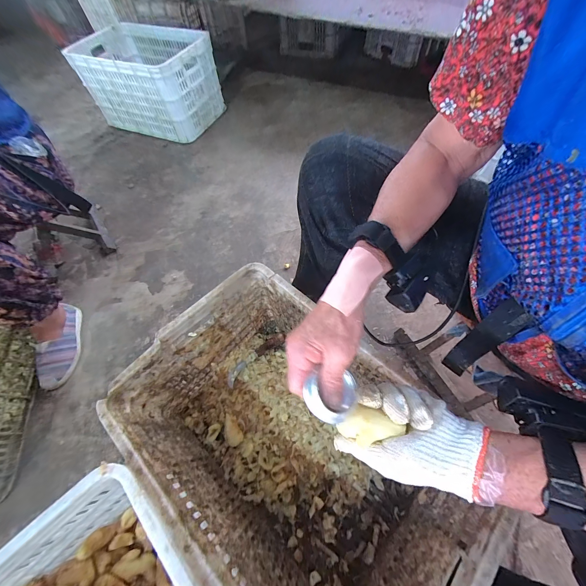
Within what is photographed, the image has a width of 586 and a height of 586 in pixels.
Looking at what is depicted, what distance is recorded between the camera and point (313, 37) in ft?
5.497

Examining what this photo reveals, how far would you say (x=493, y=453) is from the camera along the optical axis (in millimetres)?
235

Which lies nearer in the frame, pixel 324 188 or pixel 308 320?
pixel 308 320

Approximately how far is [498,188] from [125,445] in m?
0.538

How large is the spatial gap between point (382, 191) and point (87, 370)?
85.6 cm

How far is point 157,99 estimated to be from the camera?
42.71 inches

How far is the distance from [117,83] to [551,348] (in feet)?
5.205

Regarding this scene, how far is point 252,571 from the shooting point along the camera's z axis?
0.361 meters

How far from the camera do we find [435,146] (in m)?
0.279

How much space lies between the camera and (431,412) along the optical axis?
0.264 meters

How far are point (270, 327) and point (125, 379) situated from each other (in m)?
0.376

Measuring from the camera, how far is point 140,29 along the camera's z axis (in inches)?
48.29

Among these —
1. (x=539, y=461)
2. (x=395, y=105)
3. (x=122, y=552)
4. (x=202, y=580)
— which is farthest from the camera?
(x=395, y=105)

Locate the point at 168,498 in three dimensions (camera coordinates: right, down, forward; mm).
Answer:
(-162, 266, 340)

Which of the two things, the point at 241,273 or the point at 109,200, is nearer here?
the point at 241,273

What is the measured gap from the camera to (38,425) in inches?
25.63

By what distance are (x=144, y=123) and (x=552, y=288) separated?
1.594 m

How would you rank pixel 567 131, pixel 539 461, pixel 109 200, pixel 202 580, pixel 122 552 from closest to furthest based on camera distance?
pixel 567 131 < pixel 539 461 < pixel 202 580 < pixel 122 552 < pixel 109 200

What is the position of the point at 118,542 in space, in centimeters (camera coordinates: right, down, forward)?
(-29.7, 42.7, 44.9)

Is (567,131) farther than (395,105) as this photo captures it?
No

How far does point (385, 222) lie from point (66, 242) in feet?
3.722

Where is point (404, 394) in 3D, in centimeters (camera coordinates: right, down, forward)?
(11.9, 10.8, 28.1)

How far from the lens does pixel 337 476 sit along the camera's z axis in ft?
1.781
